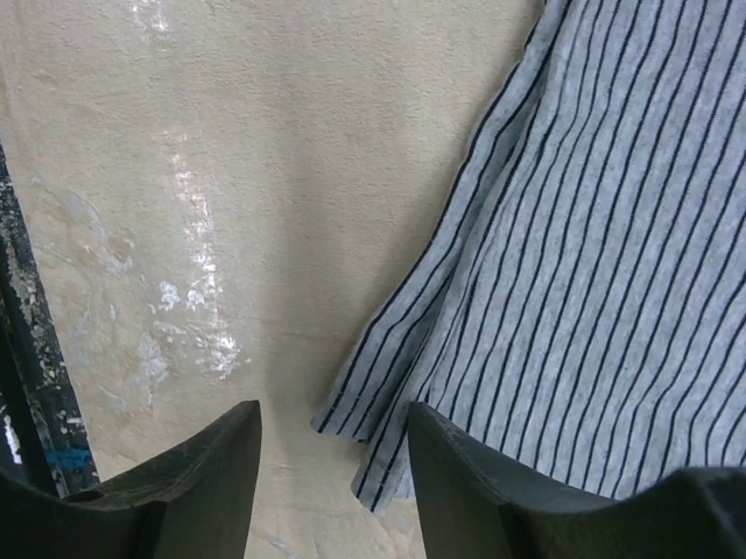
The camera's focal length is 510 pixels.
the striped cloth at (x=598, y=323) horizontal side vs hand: right
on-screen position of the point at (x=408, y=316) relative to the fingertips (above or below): above
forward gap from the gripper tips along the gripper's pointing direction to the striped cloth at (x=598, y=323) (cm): 2.2
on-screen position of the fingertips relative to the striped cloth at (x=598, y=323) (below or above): below
